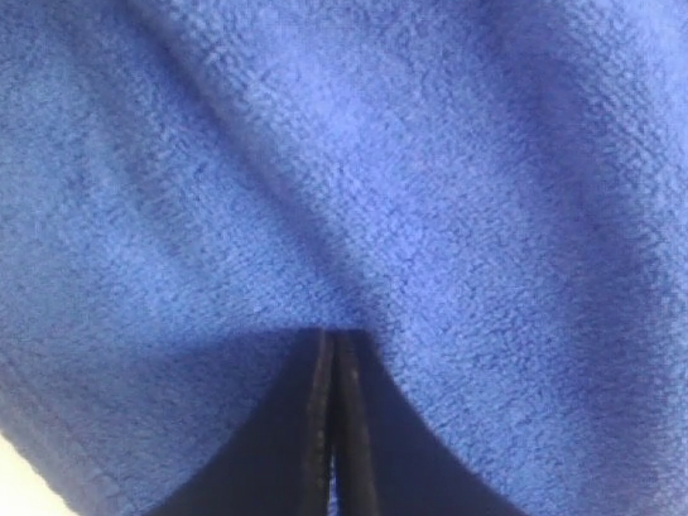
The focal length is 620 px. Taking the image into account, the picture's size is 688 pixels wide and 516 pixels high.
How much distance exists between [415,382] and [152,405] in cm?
5.0

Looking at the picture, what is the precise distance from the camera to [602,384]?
12.2 cm

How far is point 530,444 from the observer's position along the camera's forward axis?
125mm

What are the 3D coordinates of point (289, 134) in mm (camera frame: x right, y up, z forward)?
(-9, 20, 99)

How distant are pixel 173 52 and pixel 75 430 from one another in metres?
0.073

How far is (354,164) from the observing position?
0.339 feet

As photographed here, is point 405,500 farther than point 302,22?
No

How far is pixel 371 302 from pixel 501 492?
0.156ft

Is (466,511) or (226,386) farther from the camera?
(226,386)

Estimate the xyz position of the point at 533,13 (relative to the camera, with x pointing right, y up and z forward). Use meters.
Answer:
(0.029, 0.037, 0.094)

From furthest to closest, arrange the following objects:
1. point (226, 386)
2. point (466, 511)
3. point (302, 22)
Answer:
1. point (226, 386)
2. point (302, 22)
3. point (466, 511)

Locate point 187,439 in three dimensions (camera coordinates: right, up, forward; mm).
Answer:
(-30, -34, 120)

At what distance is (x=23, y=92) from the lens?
0.101 metres

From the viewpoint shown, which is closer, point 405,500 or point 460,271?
point 405,500

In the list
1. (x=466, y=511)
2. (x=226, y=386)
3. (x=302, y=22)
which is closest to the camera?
(x=466, y=511)

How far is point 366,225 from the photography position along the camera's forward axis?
0.351 feet

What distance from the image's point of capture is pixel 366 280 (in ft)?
0.365

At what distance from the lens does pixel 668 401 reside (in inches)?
4.72

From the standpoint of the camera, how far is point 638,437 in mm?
124

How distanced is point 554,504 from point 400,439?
0.205 ft

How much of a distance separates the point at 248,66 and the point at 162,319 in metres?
0.049

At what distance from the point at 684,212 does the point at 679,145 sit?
12mm

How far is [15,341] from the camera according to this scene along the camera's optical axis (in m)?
0.113
